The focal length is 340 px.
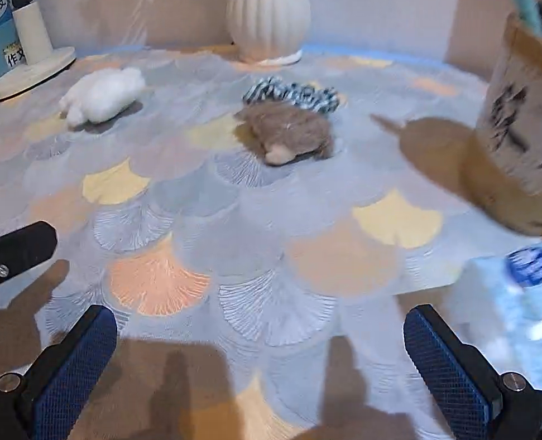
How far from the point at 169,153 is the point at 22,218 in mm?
125

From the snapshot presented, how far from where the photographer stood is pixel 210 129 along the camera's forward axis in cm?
26.3

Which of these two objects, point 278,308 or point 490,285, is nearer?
point 490,285

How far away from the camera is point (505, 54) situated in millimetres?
149

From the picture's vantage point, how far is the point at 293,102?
0.746ft

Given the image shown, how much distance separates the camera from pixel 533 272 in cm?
10.7

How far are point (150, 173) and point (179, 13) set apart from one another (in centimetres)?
31.0

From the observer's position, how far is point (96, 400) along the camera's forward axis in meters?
0.130

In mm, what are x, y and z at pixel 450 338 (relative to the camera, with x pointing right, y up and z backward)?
(52, -34, -86)

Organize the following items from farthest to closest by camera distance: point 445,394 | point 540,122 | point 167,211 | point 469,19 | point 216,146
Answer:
point 469,19
point 216,146
point 167,211
point 540,122
point 445,394

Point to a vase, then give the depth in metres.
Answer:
(268, 9), 0.295 metres

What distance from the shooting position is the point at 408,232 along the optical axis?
19.2 cm

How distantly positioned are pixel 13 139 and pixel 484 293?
1.326 feet

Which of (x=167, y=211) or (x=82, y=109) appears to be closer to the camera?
(x=167, y=211)

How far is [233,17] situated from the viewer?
314 millimetres

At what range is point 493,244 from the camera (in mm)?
184

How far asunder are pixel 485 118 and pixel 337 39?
0.910 ft

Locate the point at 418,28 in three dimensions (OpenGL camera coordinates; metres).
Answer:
(0.192, 0.243, -0.362)
